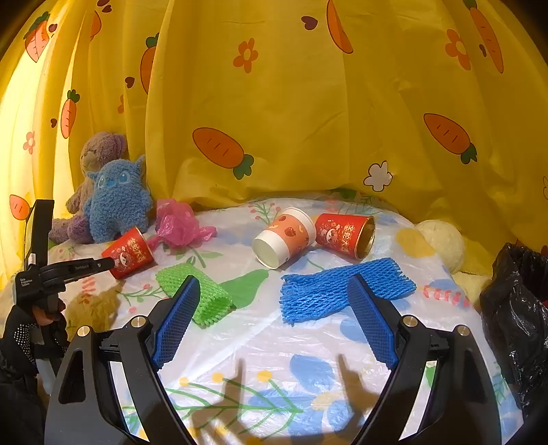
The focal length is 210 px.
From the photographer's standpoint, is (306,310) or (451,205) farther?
(451,205)

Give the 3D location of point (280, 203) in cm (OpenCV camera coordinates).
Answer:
(1.9, -4.5, 46.1)

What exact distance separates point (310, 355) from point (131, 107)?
611 millimetres

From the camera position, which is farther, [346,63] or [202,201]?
[202,201]

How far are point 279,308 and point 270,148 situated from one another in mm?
316

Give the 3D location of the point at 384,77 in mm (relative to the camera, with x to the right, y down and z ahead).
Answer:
(248, -325, 335)

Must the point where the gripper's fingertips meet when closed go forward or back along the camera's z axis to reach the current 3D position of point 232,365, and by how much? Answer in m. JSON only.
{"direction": "forward", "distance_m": 0.039}

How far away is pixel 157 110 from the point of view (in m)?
0.34

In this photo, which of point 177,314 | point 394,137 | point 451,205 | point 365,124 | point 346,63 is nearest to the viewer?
point 177,314

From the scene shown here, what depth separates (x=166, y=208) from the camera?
34.1 centimetres

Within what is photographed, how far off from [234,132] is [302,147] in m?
0.17

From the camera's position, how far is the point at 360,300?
0.10 m

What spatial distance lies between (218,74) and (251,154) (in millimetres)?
214

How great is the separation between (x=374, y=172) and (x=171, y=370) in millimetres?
444

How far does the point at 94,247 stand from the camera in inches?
14.21

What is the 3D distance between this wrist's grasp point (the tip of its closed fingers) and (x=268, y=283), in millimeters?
157

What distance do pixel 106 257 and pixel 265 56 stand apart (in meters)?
0.45

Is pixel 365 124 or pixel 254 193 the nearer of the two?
pixel 365 124

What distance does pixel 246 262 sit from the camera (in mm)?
328

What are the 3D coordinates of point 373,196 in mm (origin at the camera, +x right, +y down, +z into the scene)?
(226, -60, 432)

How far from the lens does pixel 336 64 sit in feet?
0.88

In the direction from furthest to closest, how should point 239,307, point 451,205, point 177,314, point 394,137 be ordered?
1. point 451,205
2. point 394,137
3. point 239,307
4. point 177,314

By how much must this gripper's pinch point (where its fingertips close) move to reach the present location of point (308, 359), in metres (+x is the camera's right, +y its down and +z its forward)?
(0.034, 0.094, 0.042)

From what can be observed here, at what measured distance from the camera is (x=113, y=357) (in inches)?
2.21

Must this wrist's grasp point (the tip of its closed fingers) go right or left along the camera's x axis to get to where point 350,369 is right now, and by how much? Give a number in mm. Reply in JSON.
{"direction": "right", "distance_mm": 72}

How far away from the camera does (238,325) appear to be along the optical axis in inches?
8.50

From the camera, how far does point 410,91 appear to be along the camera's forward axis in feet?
1.09
